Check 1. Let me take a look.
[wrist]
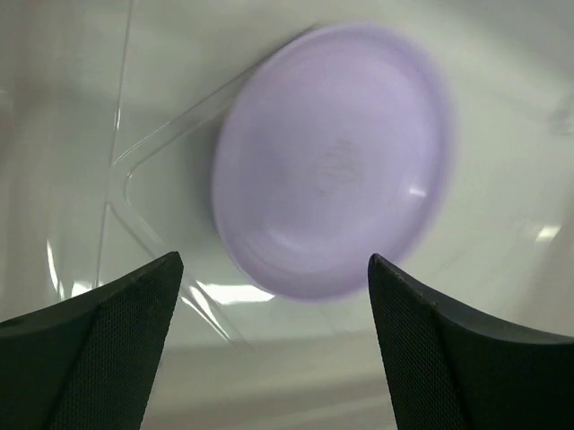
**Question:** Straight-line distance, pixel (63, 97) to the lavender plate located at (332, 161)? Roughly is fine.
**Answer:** 18 centimeters

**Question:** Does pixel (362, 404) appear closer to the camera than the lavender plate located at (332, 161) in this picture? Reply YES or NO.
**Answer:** NO

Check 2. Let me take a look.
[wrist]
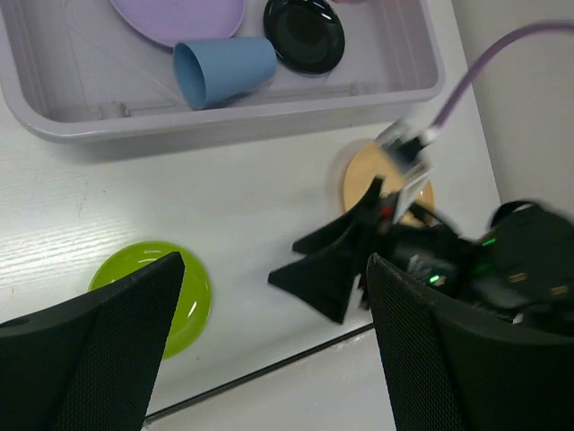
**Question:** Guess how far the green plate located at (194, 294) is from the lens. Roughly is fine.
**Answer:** 48 centimeters

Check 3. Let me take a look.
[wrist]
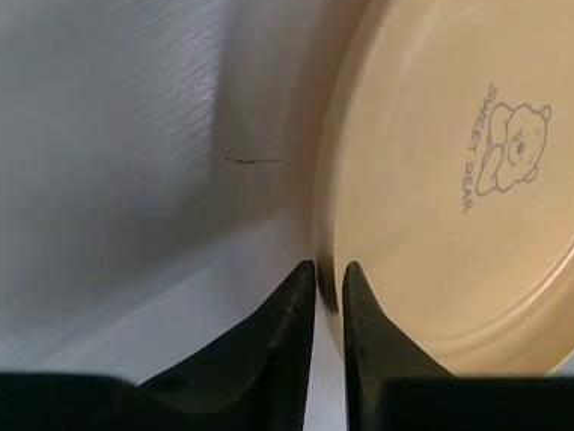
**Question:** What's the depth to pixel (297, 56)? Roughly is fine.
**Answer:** 15 centimeters

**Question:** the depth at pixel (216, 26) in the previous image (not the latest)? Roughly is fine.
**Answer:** 53 centimeters

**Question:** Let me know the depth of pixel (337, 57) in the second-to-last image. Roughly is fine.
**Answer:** 60 centimeters

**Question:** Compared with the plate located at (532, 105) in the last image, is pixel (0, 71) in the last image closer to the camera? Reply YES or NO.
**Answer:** YES

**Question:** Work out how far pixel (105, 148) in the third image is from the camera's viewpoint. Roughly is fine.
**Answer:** 13 centimeters

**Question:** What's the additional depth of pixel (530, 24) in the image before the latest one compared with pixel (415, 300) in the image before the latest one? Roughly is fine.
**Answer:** 58 centimeters

